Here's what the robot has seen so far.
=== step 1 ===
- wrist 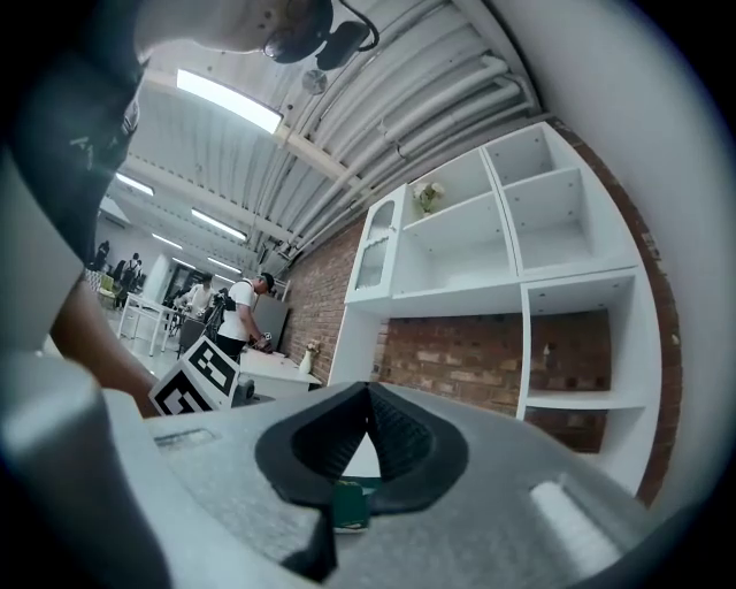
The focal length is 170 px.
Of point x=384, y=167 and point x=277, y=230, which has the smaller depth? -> point x=384, y=167
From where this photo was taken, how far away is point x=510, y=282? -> approx. 0.35 m
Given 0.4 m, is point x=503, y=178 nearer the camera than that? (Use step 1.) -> no
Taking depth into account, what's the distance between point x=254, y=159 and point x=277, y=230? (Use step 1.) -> approx. 1.56 m
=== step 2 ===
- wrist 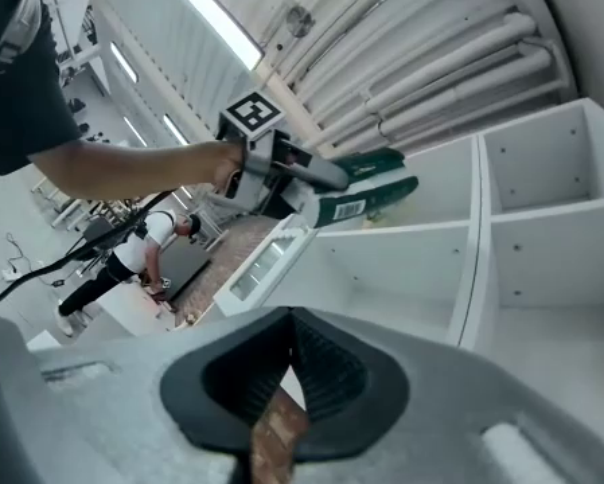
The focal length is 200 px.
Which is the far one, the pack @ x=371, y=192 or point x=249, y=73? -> point x=249, y=73
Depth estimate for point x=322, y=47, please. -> approx. 1.16 m
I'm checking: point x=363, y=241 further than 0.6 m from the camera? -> no
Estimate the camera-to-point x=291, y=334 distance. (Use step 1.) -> approx. 2.35 m
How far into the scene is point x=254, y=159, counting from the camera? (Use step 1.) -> approx. 1.75 m
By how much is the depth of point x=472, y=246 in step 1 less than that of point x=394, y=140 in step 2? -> 0.46 m
